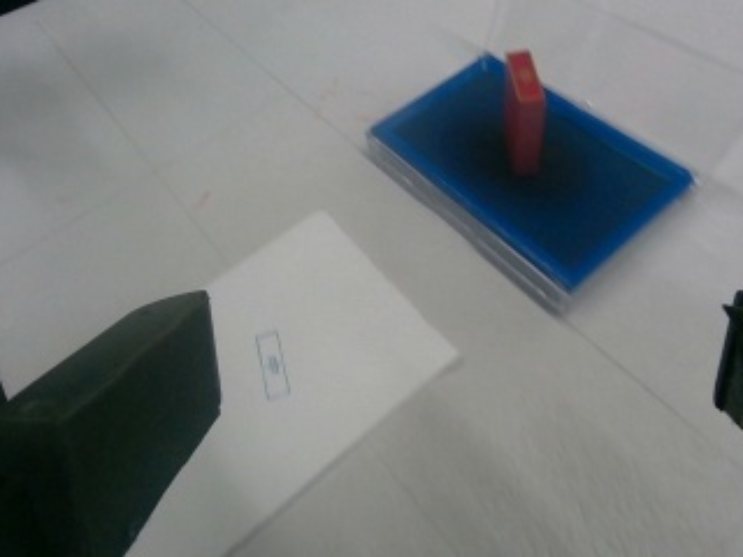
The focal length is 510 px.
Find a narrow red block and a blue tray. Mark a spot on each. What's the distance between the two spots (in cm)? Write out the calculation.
Narrow red block: at (523, 89), depth: about 20.0 cm
Blue tray: at (565, 214), depth: about 21.8 cm
Difference in the image plane: about 5.2 cm
Depth difference = 21.8 - 20.0 = 1.8 cm
Distance = sqrt(difference in the image plane^2 + depth difference^2) = sqrt(5.2^2 + 1.8^2) = 5.5 cm
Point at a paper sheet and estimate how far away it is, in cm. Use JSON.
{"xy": [328, 346], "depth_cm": 21.4}
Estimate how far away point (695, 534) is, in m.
0.164
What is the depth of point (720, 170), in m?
0.241
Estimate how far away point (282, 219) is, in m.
0.255
